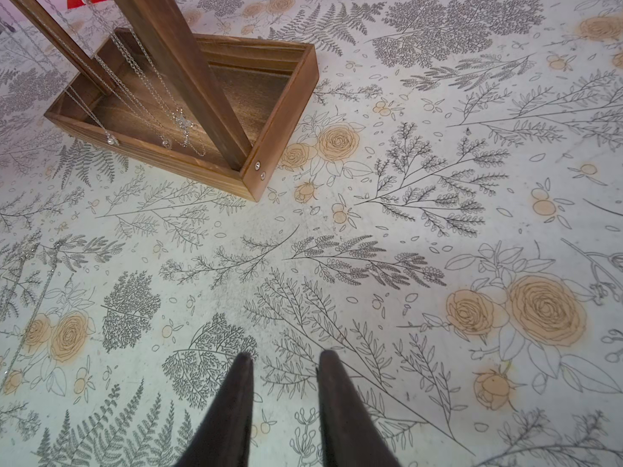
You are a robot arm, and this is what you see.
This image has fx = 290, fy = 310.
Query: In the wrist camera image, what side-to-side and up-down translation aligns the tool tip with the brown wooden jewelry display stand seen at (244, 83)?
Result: left by 48 millimeters / up by 59 millimeters
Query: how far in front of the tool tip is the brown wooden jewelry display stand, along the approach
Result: 295 millimeters
